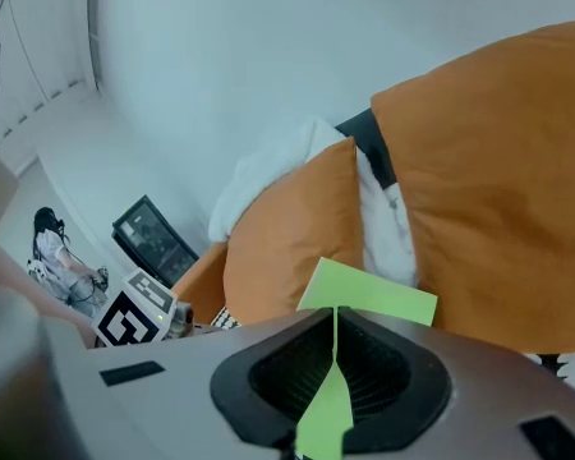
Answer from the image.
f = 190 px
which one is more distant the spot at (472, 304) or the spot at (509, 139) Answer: the spot at (472, 304)
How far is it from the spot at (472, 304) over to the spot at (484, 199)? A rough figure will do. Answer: That's roughly 12 cm.
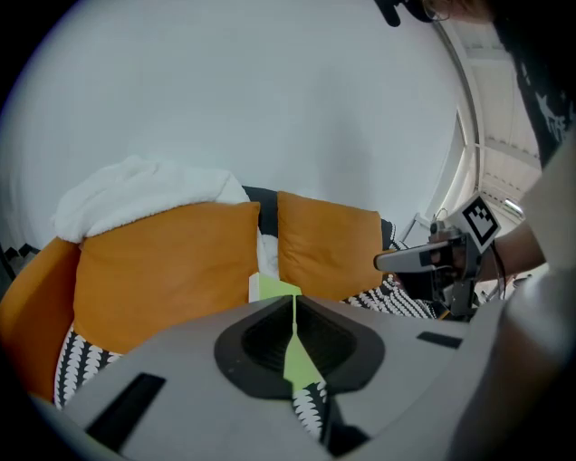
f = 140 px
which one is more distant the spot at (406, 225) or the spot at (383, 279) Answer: the spot at (406, 225)
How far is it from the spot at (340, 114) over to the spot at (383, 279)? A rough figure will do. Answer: That's roughly 83 cm.
